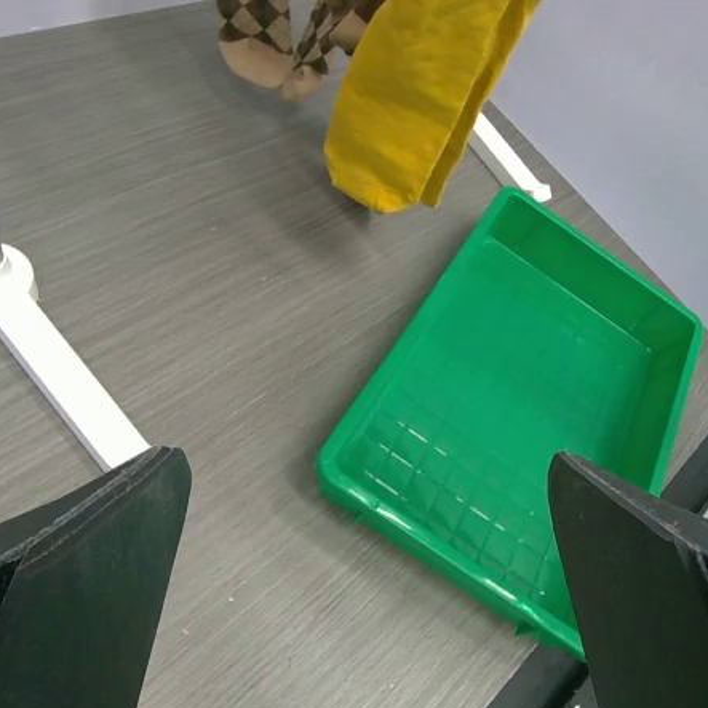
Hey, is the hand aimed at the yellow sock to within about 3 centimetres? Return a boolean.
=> false
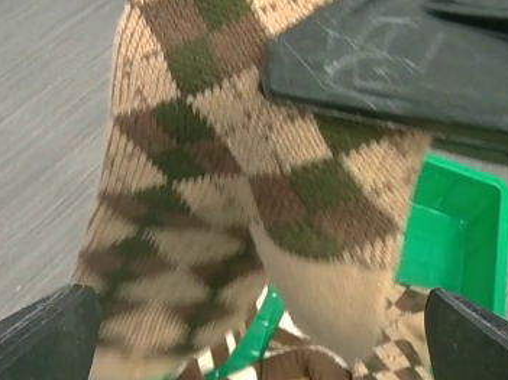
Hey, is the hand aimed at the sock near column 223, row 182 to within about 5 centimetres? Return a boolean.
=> true
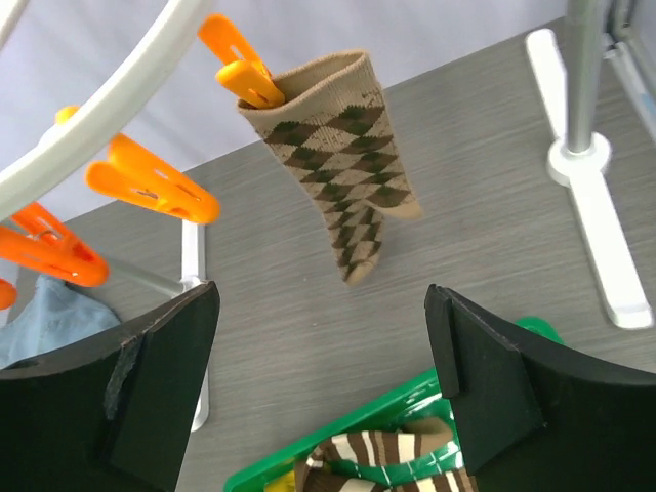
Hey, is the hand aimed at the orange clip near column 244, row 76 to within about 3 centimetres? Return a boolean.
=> false
